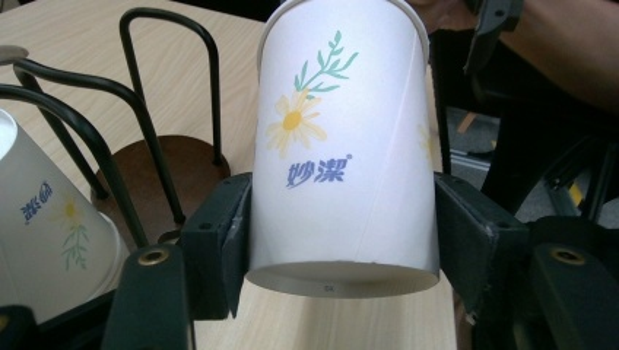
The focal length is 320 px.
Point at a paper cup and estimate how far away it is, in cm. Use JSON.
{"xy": [342, 241], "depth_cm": 6.7}
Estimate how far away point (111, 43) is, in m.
0.41
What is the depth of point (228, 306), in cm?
7.1
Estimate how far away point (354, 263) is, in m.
0.07
